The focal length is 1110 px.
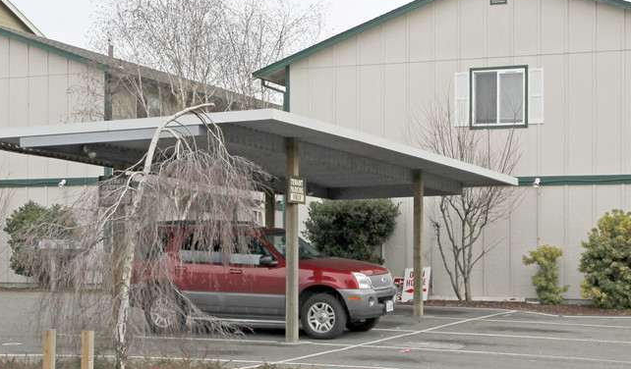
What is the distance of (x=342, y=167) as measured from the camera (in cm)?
1853

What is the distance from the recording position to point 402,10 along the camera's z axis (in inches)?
1010

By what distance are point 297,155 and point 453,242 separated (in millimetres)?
8894

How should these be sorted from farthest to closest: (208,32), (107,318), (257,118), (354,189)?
(208,32) → (354,189) → (257,118) → (107,318)

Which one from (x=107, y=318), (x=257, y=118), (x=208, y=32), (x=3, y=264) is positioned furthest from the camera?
(x=208, y=32)

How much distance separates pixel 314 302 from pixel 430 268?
28.2 ft

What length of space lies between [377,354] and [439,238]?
34.3ft

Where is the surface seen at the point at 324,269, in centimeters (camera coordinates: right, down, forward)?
(14, 129, 1695)

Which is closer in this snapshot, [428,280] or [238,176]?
[238,176]

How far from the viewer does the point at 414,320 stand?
19867 mm

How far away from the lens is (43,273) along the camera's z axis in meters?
9.81

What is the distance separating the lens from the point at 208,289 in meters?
17.2

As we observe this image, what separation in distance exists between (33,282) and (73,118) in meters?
19.8

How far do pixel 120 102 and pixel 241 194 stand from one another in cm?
2370

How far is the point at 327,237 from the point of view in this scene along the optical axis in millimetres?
25140

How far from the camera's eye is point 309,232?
83.1 feet

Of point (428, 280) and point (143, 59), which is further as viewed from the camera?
point (143, 59)

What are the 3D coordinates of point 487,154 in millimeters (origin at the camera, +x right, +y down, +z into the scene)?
(3784, -659, 24375)

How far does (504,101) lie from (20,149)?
496 inches

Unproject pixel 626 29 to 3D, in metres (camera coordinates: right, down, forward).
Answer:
(6.71, -3.34, 23.83)

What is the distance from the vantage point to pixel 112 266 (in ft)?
32.5

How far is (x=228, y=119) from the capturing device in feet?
45.7

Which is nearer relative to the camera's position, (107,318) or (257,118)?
(107,318)
